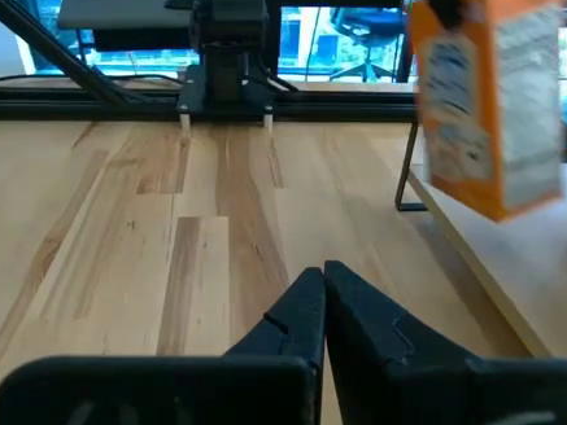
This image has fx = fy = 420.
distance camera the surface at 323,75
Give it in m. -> 3.478 m
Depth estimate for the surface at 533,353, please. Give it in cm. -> 22.5 cm
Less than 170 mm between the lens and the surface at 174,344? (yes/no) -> no
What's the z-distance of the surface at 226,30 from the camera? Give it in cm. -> 48.2 cm
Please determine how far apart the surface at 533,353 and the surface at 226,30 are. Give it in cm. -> 43.4 cm
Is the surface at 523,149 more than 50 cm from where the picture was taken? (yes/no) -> no
